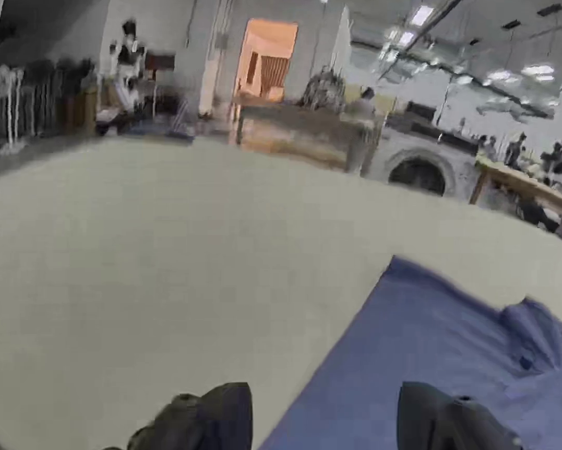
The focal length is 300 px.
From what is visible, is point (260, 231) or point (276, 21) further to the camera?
point (276, 21)

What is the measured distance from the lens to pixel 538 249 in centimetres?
78.2

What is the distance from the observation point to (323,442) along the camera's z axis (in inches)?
8.55

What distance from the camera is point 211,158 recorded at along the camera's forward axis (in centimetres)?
93.9

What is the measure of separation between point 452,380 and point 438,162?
4.970 feet

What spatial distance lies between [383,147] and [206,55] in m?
5.370

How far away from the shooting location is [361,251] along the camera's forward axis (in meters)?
0.546

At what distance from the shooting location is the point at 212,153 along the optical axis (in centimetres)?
100.5

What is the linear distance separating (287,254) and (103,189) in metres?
0.453

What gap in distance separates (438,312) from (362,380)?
0.651 feet

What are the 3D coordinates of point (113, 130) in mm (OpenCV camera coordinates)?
(-2107, -1198, 3285)

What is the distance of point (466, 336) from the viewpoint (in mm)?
357

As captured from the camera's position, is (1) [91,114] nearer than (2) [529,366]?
No

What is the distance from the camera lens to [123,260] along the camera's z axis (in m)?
0.406

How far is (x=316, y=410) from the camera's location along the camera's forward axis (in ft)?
0.813

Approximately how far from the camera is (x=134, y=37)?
3.057 metres

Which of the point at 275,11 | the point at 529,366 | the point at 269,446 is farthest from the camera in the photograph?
the point at 275,11

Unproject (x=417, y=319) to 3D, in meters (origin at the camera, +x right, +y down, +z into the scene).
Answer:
(0.194, 0.134, 0.381)

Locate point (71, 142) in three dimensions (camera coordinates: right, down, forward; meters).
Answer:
(-2.785, -1.138, 3.278)

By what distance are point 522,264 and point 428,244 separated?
0.329 metres

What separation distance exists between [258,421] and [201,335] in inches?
4.72

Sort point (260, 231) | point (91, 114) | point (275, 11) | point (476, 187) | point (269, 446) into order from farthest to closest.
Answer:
point (275, 11)
point (91, 114)
point (476, 187)
point (260, 231)
point (269, 446)
